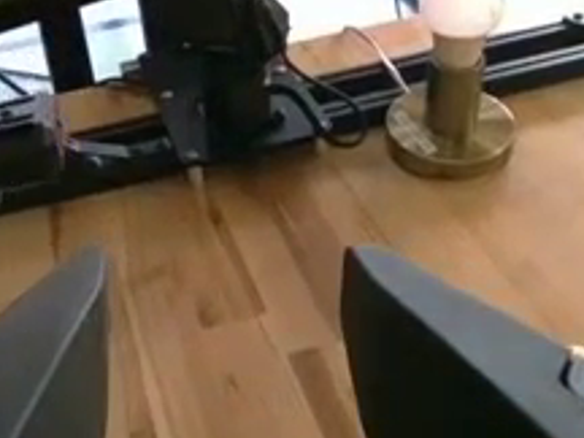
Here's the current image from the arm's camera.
what depth is the spot at pixel (82, 14) at
(in millimeters) Digits only. -> 1043
If I'm looking through this camera, how far away is the spot at pixel (66, 331) (millimeters)? Digits only. -> 78
Guess how far the spot at pixel (58, 385) is from the lens. (in millimeters) Digits only. -> 71
Find the distance between the spot at pixel (447, 106) and the camera. (in millimeters) Digits only. -> 676
How far is the spot at pixel (82, 14) located from the spot at pixel (552, 331) (millimeters)? Digits only. -> 711
How far is the spot at pixel (206, 282) from me, looking through this camera (millimeters)? Digits only. -> 606
Looking at this photo, is the spot at pixel (566, 68) farther from the camera than the spot at pixel (552, 331)? Answer yes or no. -> Yes
What's the 3D distance the spot at pixel (66, 331) to the spot at pixel (447, 106) (millimeters)? Digits only. -> 620
